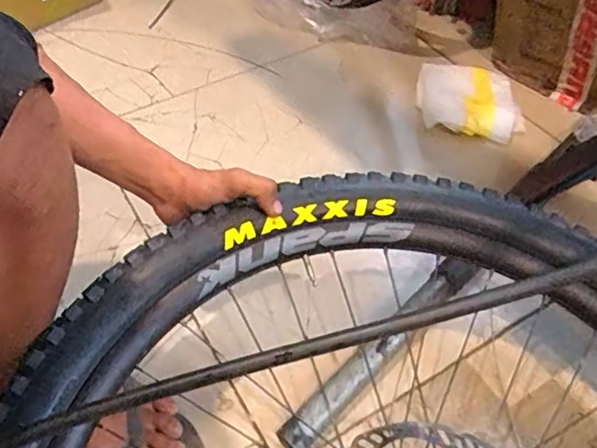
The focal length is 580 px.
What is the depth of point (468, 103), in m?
0.874
